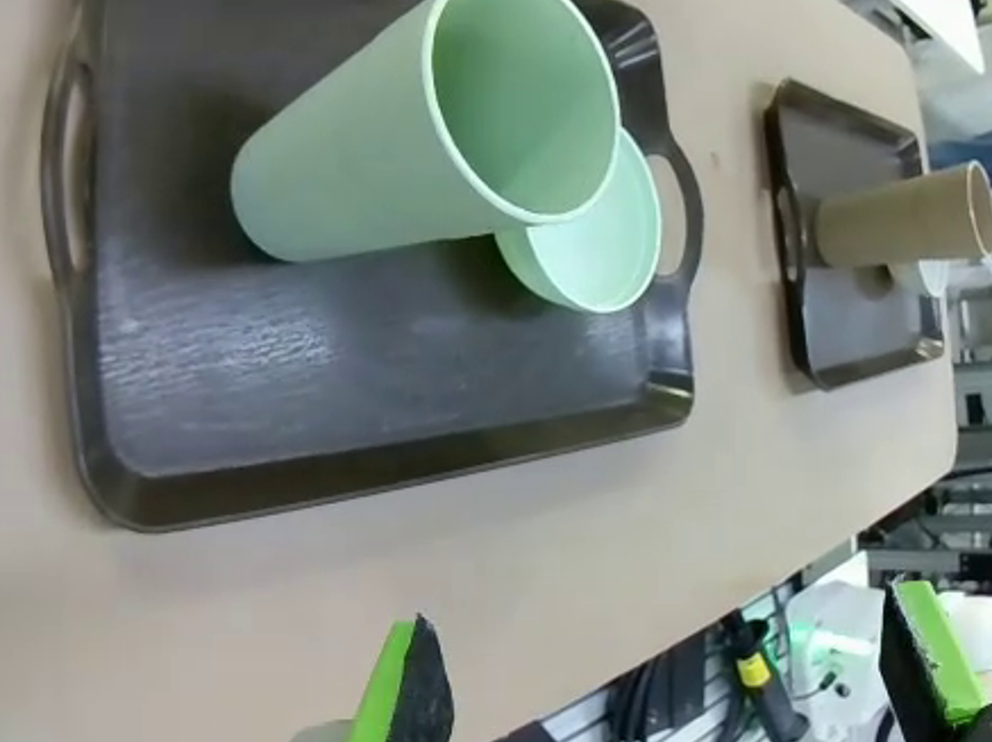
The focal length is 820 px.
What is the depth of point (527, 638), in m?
0.451
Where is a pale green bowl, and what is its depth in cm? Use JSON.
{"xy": [593, 262], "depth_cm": 46.1}
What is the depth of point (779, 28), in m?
0.770
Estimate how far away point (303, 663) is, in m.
0.342
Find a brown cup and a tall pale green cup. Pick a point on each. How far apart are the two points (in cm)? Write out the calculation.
Brown cup: pixel (940, 216), depth ~ 67.2 cm
Tall pale green cup: pixel (430, 173), depth ~ 24.1 cm
Gap in the image plane ~ 34.1 cm
Depth gap = 67.2 - 24.1 = 43.1 cm
Distance = sqrt(gap in the image plane**2 + depth gap**2) = sqrt(34.1**2 + 43.1**2) = 55.0 cm
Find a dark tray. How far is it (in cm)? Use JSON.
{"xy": [244, 386], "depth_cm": 33.5}
